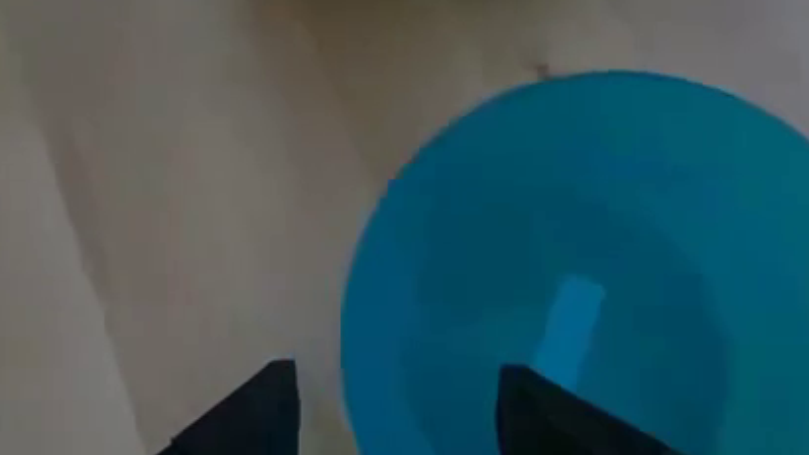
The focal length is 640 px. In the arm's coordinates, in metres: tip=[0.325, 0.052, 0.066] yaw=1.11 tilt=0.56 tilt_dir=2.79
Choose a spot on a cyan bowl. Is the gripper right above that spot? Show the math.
Cyan bowl: pixel (640, 322)
Where the gripper would land: (383, 399)
Gap right in the image ≈ 0.070 m
Gap up in the image ≈ 0.020 m
Image right, in the arm's axes = (cos(yaw), sin(yaw)) = (cos(1.11), sin(1.11)) = (0.445, 0.896)
Image up, in the arm's axes = (-sin(yaw), cos(yaw)) = (-0.896, 0.445)
Move = gap right × image right + gap up × image up = 0.070 × (0.445, 0.896) + 0.020 × (-0.896, 0.445) = (0.013, 0.072) m
Target = tip + move = (0.325, 0.052) + (0.013, 0.072) = (0.338, 0.124) m
Length of the move = √(0.013² + 0.072²) = 0.073 m
Lined up (within 0.02 m)? 0.073 ≥ 0.02, so no
